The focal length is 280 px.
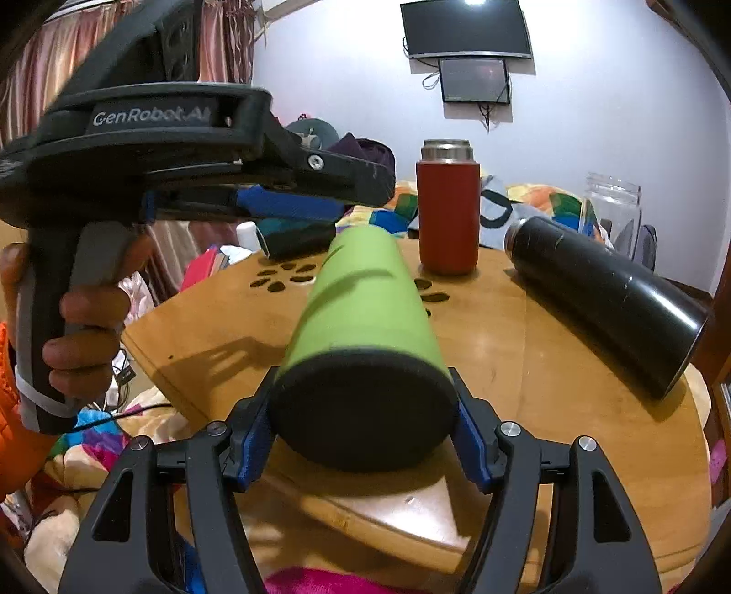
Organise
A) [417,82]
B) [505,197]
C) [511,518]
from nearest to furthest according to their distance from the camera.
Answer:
[511,518] < [505,197] < [417,82]

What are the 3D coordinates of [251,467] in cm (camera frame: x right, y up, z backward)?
(-3.1, -4.8, -6.8)

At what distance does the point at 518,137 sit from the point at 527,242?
158.7 cm

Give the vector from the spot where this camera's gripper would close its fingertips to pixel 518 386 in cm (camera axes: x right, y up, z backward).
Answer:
(8.8, -1.0, -0.6)

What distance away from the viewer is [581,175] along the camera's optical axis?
3.769 ft

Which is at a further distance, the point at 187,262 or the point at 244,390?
the point at 187,262

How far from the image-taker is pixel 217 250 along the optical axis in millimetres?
858

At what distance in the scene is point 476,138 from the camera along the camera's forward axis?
4.524ft

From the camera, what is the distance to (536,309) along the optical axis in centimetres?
19.9

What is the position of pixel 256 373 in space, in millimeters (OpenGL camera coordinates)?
(-65, -44, -168)

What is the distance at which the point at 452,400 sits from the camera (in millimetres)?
86

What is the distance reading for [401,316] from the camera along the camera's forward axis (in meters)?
0.101

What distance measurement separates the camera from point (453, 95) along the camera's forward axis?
1.235 meters

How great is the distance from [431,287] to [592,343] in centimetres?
14.9

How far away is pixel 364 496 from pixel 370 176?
0.424 ft

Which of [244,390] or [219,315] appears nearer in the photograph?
[244,390]

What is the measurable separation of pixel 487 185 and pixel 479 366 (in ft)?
1.868

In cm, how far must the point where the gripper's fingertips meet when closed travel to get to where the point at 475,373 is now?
6.9

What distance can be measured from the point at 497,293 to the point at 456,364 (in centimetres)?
10.3

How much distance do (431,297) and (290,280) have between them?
0.148 meters

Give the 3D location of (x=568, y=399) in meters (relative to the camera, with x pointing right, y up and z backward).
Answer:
(0.118, -0.054, -0.120)

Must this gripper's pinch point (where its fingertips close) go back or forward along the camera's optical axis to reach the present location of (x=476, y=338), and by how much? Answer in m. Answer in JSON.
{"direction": "forward", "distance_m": 0.048}

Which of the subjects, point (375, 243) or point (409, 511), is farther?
point (375, 243)

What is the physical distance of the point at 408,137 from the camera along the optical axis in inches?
62.09

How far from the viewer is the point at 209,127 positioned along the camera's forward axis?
0.049 meters

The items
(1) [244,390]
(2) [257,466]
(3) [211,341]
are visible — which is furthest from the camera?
(3) [211,341]

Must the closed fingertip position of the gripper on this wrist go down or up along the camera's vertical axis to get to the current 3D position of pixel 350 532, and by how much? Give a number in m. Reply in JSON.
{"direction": "down", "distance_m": 0.051}
